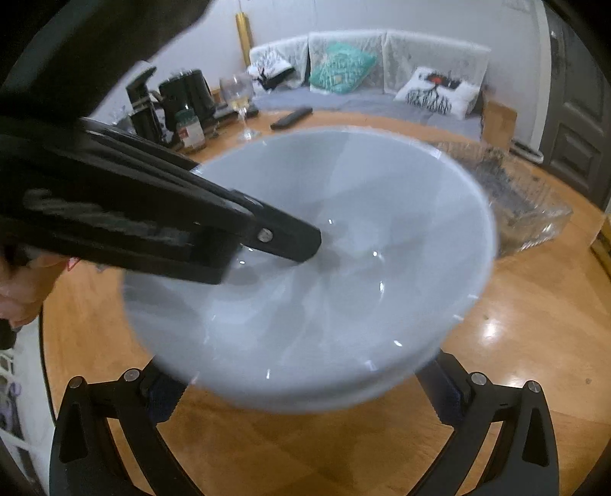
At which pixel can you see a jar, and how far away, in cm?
(193, 132), 39.5 cm

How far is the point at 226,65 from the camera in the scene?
4.972 feet

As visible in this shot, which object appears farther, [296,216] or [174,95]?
[174,95]

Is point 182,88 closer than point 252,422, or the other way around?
point 252,422

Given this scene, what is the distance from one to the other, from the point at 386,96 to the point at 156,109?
1.23 metres

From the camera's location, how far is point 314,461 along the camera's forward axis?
0.09 metres

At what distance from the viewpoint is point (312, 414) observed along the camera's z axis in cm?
11.2

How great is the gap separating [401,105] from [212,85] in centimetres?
162.4

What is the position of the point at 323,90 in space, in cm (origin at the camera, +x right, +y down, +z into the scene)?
(12.8, -114.6, 128.4)

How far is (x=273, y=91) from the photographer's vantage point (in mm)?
1516

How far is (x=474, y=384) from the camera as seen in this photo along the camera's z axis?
0.194ft

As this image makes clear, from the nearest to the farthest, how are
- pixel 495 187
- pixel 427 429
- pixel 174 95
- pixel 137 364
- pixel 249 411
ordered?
pixel 427 429, pixel 249 411, pixel 137 364, pixel 495 187, pixel 174 95

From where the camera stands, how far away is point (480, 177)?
0.23 meters

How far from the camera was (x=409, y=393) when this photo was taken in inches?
4.36

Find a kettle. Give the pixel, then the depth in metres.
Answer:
(187, 97), 0.423 metres

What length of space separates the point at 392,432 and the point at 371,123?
1.636ft

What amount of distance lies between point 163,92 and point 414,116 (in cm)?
98.0

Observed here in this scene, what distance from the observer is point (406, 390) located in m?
0.11

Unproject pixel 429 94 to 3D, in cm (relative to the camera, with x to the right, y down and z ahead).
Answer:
(64.8, -85.9, 86.4)
